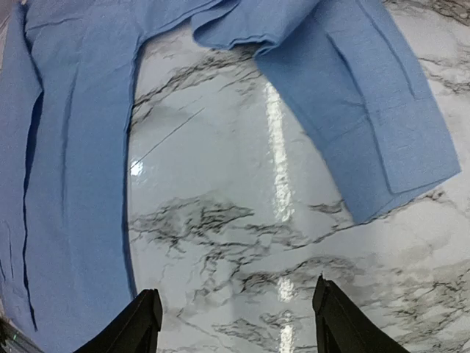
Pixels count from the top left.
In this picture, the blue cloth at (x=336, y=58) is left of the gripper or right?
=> right
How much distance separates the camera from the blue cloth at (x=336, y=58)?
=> around 0.161 m
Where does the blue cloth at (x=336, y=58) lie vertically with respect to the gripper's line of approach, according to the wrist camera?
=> 0.094 m up
